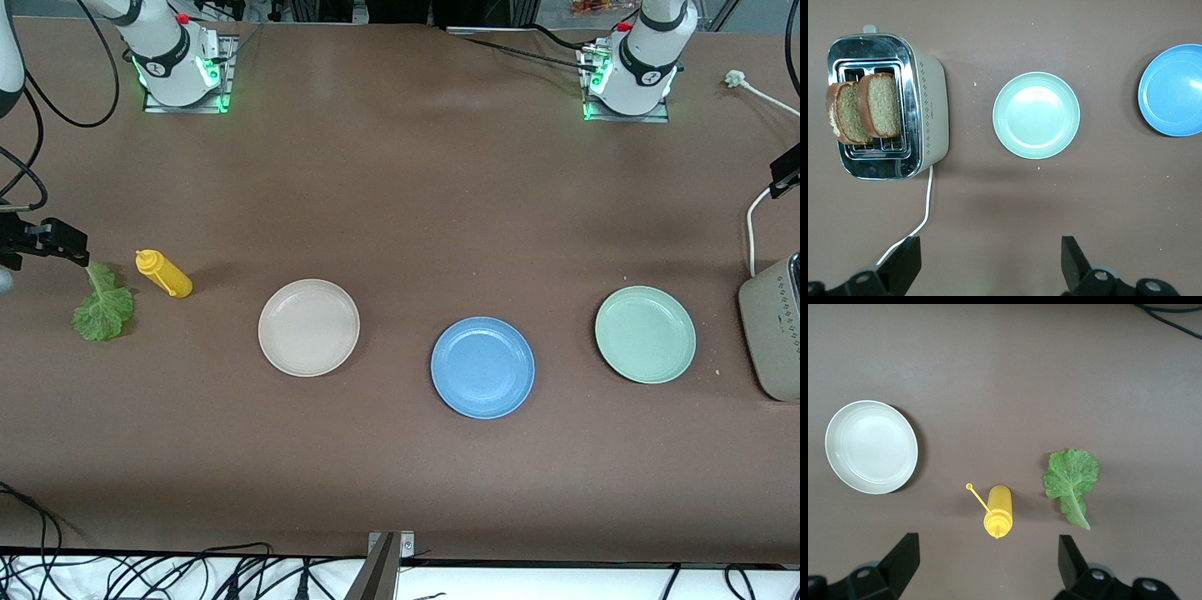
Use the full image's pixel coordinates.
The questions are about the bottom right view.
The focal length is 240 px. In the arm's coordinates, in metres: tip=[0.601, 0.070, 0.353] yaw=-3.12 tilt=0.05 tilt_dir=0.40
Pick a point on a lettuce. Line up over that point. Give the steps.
Lettuce: pixel (1071, 480)
Where the gripper would land: (1007, 458)
Offset right in the picture ≈ 0.133 m
Offset up in the picture ≈ -0.043 m
Picture right, in the arm's axes = (cos(yaw), sin(yaw)) = (cos(-3.12), sin(-3.12)) = (-1.000, -0.022)
Picture up, in the arm's axes = (-sin(yaw), cos(yaw)) = (0.022, -1.000)
Move = offset right × picture right + offset up × picture up = 0.133 × (-1.000, -0.022) + (-0.043) × (0.022, -1.000) = (-0.134, 0.040) m
New position = tip + move = (0.601, 0.070) + (-0.134, 0.040) = (0.467, 0.110) m
Length of the move = √((-0.134)² + 0.040²) = 0.140 m
Lined up before the move (within 0.02 m)? 0.140 ≥ 0.02, so no
